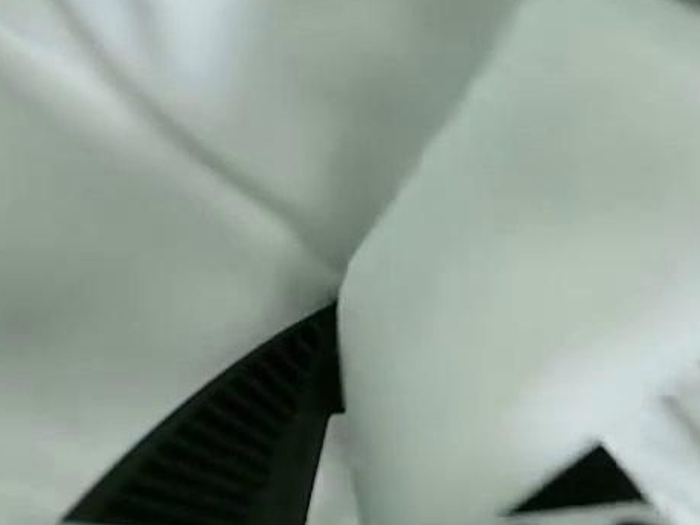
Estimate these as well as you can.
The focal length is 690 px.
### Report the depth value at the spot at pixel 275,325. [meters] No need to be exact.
0.12

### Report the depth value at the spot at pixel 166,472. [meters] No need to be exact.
0.09

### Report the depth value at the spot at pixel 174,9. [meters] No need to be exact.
0.10

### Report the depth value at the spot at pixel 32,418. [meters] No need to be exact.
0.14

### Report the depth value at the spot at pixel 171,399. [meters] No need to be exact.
0.13

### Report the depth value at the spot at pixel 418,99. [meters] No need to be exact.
0.10

